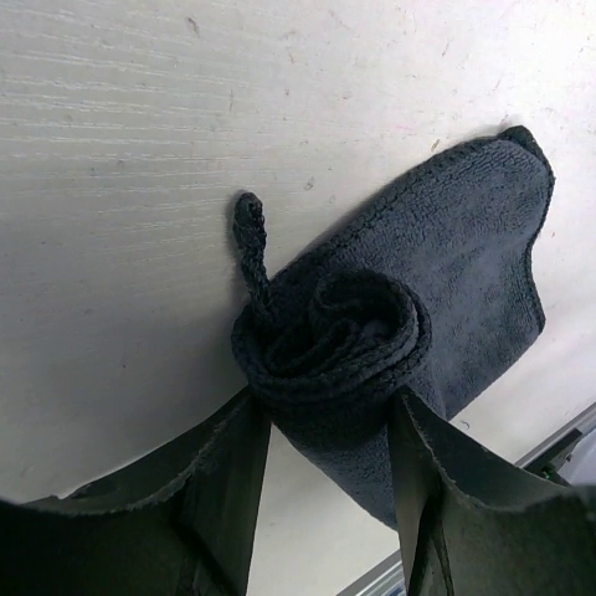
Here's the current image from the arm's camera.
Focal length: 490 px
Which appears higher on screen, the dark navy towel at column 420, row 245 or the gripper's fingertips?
the dark navy towel at column 420, row 245
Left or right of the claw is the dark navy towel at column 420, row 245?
right
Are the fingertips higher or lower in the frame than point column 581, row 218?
lower
